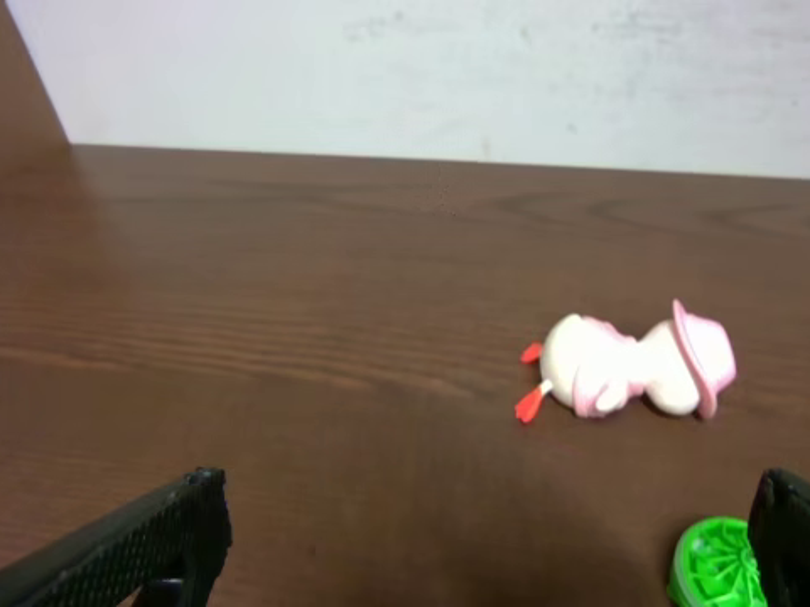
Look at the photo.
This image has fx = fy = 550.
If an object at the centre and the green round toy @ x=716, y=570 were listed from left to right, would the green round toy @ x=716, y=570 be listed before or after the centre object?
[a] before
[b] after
[b] after
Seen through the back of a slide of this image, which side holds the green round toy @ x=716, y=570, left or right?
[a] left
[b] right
[a] left
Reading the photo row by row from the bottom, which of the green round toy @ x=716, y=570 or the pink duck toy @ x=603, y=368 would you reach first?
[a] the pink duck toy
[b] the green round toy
[b] the green round toy
